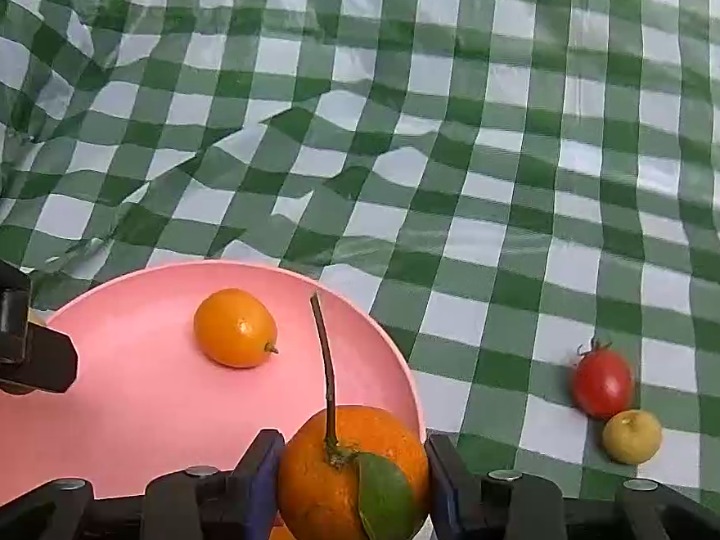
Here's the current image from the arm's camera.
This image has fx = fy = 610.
Should a person facing the camera turn left to look at the orange fruit at pixel (231,326)? Answer in JSON.
Answer:
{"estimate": "no"}
Which way must the camera pan, right or left, for the pink plate at pixel (146,411) to leave the frame without ever passing the middle? Answer in JSON.
Answer:
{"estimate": "right"}
